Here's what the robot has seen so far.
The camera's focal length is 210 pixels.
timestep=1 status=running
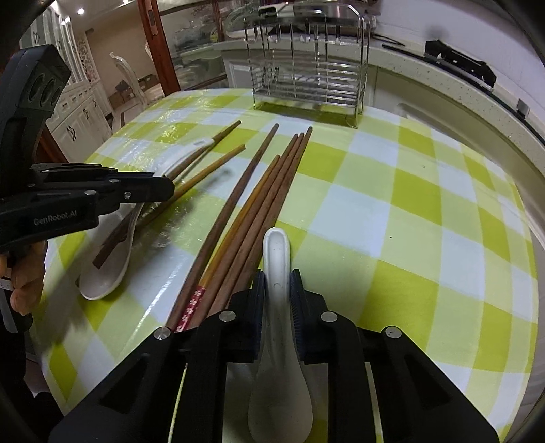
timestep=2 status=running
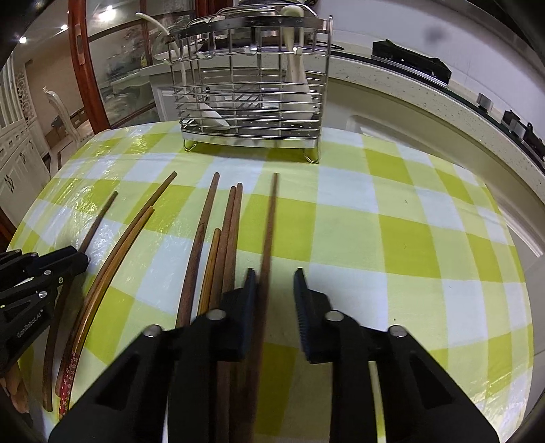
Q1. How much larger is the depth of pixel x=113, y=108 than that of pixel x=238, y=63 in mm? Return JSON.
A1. {"answer_mm": 1102}

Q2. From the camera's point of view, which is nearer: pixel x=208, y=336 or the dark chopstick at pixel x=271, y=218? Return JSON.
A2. {"answer": "pixel x=208, y=336"}

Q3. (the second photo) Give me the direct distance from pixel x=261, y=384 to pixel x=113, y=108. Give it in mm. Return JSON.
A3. {"answer_mm": 2545}

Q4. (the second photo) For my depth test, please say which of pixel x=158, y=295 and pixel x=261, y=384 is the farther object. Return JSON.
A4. {"answer": "pixel x=158, y=295"}

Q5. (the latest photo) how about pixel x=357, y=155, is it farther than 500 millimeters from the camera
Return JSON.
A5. {"answer": false}

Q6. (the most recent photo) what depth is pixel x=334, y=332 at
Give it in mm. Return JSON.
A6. {"answer_mm": 70}

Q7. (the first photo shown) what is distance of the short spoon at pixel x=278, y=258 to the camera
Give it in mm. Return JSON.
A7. {"answer_mm": 133}

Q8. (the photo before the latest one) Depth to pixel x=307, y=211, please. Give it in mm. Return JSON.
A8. {"answer_mm": 167}

